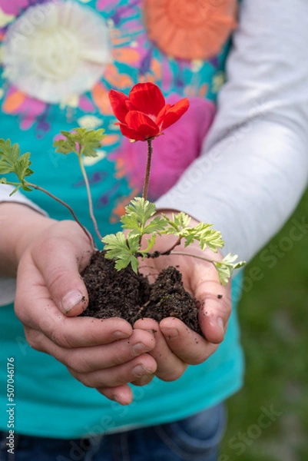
- Width of the red flower near (145, 111) please. No need to be exact.
- 2 inches.
- Estimate the camera's range to the flower stem near (88, 194). No need to be exact.
- 26 inches.
